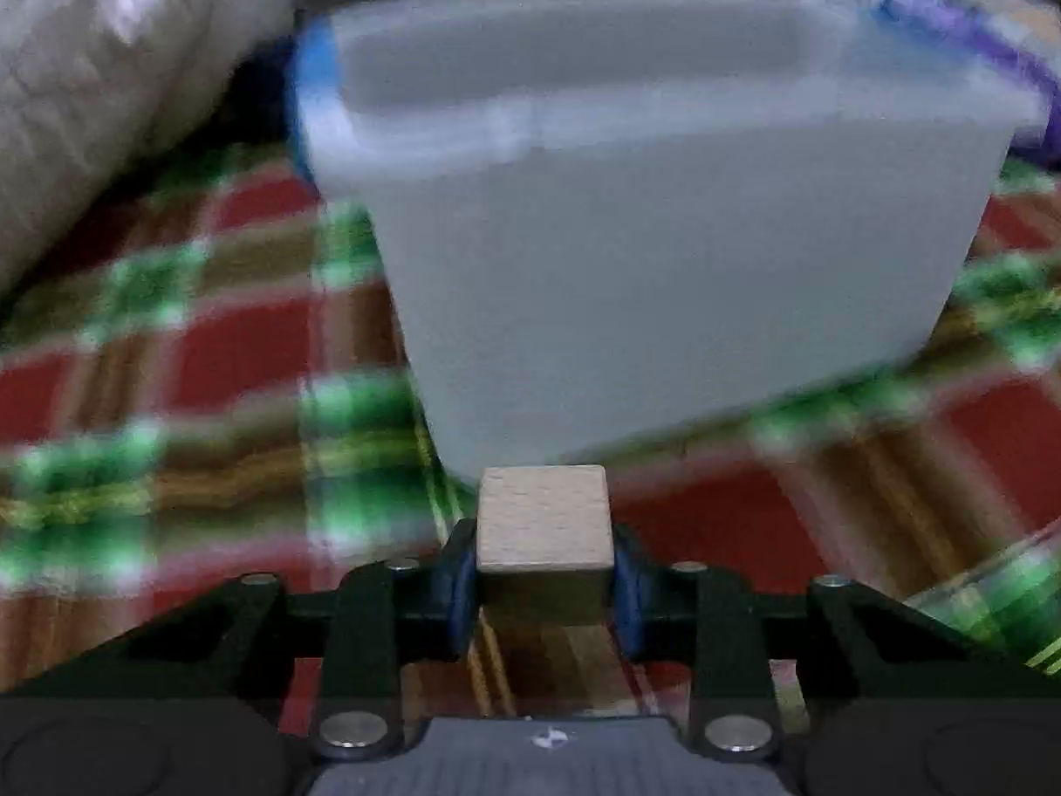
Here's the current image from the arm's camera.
**Question:** Given the white plastic bin and the small wooden cube, return the one farther from the camera. Reply in plain English.
**Answer:** Between the white plastic bin and the small wooden cube, the object deeper in the scene is the white plastic bin.

**Question:** Planning a pinch grasp on the small wooden cube: how wide is it? A rough figure will do. Reply in plain English.
**Answer:** Side to side, the width of the small wooden cube is about 3 cm.

**Question:** Find the real distance, not the image one, between the white plastic bin at pixel (648,209) and the small wooden cube at pixel (542,519). A rough figure will do. Reply in plain English.
**Answer:** The actual distance between the white plastic bin at pixel (648,209) and the small wooden cube at pixel (542,519) is close to 9 cm.

